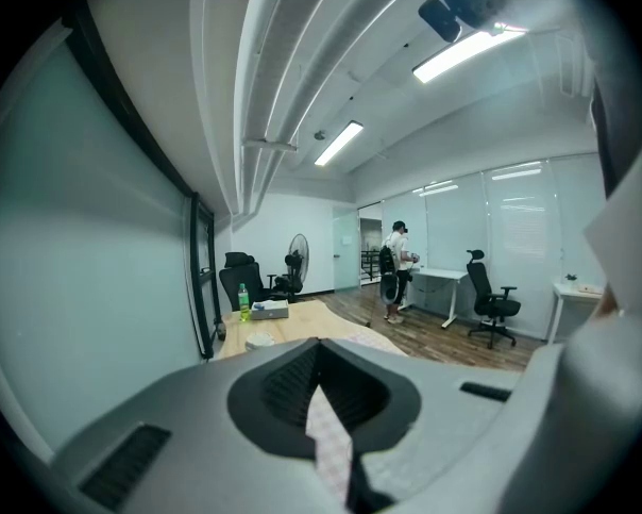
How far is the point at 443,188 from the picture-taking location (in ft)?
7.118

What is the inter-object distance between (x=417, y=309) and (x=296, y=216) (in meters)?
3.116

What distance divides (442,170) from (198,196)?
3406mm

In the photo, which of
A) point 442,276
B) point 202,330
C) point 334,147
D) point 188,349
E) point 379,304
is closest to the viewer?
point 188,349

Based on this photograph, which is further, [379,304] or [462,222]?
[379,304]

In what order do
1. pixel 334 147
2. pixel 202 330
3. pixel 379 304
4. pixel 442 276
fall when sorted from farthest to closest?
pixel 379 304 → pixel 334 147 → pixel 442 276 → pixel 202 330

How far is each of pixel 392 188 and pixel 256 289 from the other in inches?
125.71

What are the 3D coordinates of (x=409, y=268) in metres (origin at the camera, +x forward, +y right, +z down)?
(2.293, 1.376, 0.179)

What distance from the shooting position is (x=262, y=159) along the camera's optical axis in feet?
9.850

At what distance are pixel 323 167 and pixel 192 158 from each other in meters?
3.531

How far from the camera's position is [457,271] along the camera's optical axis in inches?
79.53

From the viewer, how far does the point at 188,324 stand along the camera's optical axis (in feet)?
3.643

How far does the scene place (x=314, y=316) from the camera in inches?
39.86

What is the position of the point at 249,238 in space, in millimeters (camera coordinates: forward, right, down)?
(3046, -1435, -365)

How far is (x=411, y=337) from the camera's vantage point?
1.772 metres

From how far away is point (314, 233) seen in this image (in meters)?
3.690

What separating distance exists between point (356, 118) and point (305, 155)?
53.48 inches

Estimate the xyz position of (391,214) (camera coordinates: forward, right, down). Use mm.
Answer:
(3200, 1506, -913)

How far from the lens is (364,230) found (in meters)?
4.284

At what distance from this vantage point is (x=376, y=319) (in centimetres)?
241.2

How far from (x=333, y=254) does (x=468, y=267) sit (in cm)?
280.6
